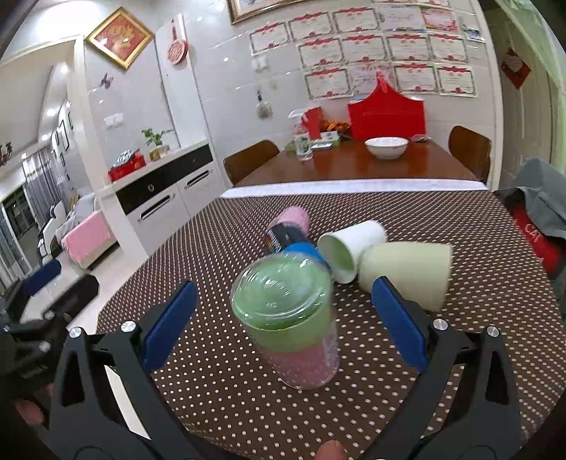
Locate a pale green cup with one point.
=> (406, 272)
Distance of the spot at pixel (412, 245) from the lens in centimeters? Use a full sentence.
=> Seen from the camera, the spot at pixel (412, 245) lies at a depth of 22.1 cm.
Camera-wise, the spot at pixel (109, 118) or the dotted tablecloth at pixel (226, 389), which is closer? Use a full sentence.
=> Of the dotted tablecloth at pixel (226, 389) and the spot at pixel (109, 118), the one nearer the lens is the dotted tablecloth at pixel (226, 389).
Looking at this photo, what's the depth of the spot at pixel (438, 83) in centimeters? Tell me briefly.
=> The depth of the spot at pixel (438, 83) is 86.0 cm.
